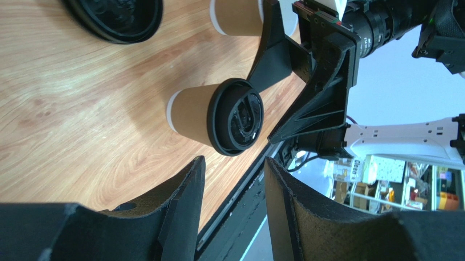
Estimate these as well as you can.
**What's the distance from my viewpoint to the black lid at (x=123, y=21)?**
22.2 centimetres

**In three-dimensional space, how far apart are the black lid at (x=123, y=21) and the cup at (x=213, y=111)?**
12.1 centimetres

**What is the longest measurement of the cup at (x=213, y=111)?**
11.8 centimetres

